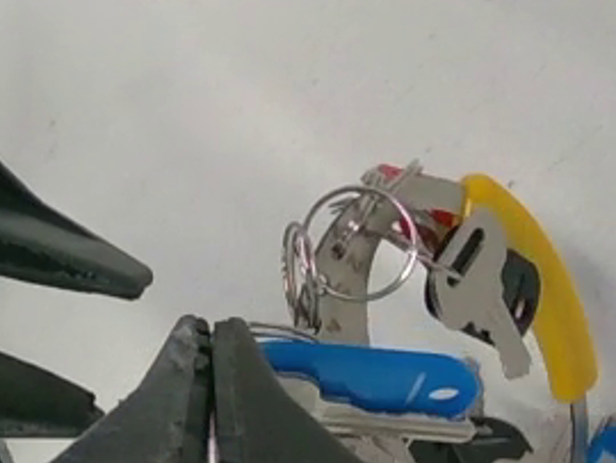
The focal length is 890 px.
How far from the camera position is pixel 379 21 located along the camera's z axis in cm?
38.2

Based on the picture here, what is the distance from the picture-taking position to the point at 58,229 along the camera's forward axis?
0.160 meters

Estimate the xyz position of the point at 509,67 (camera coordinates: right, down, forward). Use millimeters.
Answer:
(74, -61, 336)

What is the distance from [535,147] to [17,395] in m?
0.216

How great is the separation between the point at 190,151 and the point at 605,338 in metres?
0.221

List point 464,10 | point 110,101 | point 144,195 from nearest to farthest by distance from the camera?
1. point 464,10
2. point 144,195
3. point 110,101

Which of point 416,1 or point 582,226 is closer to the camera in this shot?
point 582,226

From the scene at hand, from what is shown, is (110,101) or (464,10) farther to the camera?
(110,101)

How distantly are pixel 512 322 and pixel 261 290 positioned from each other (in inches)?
6.17

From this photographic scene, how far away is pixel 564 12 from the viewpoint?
33.0 centimetres

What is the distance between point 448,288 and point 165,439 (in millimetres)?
146

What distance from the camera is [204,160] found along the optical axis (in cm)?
42.0

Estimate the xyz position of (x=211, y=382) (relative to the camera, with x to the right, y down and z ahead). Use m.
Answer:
(-0.013, 0.019, 0.113)

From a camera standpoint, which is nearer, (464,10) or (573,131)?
(573,131)

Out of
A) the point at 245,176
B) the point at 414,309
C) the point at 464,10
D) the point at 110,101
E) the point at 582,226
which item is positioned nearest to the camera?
the point at 582,226

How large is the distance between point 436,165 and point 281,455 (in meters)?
0.262

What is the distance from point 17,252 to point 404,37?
25.6 centimetres

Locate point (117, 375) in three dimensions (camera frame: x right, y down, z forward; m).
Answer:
(-0.089, 0.067, 0.408)

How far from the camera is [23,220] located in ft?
0.511

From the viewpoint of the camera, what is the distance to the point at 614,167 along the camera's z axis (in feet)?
0.982

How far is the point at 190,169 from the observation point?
42.5 centimetres

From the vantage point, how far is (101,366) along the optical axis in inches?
16.40

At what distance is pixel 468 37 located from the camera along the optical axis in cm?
35.1
